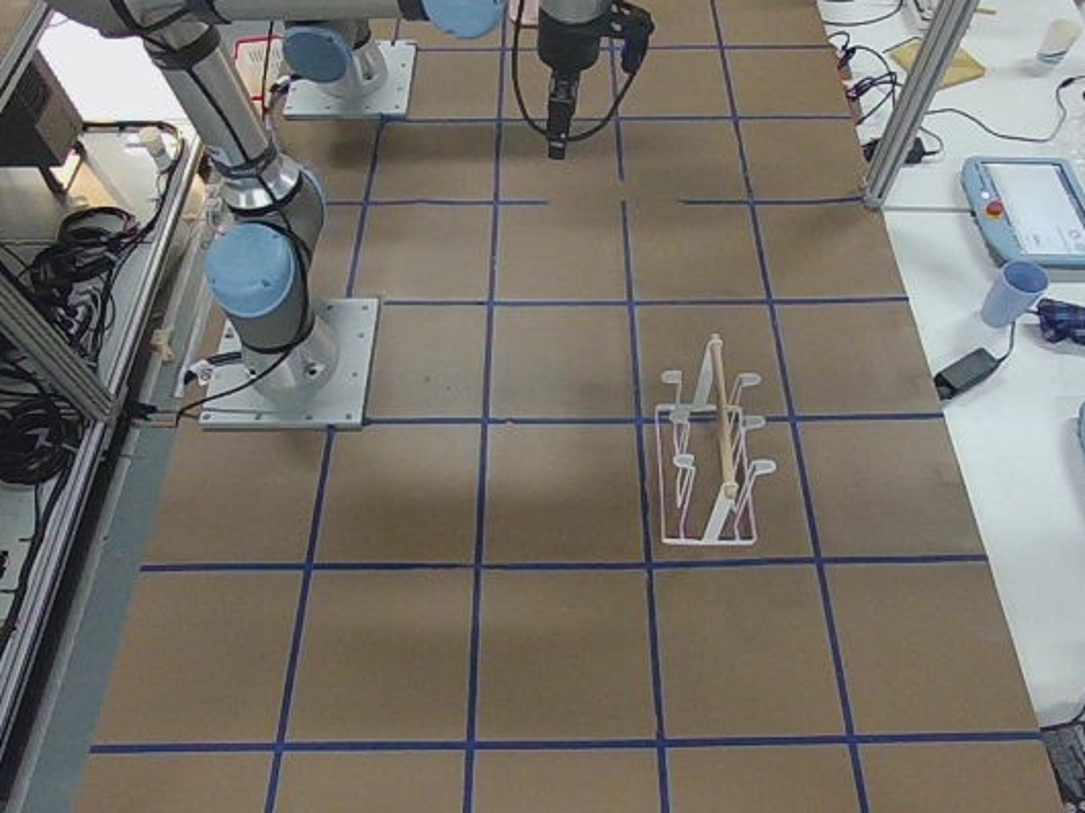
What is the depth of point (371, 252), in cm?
135.2
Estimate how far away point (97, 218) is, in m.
2.31
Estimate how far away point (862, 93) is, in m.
1.65
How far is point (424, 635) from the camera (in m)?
1.01
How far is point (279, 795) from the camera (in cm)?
91.6
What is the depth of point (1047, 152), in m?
1.59
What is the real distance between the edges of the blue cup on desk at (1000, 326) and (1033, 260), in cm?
12.2
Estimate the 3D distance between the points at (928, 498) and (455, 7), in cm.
89.4
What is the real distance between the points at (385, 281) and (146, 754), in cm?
80.2
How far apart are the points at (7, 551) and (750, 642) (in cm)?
173.7
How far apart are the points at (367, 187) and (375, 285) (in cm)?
25.9
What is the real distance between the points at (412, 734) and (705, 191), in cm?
108.7
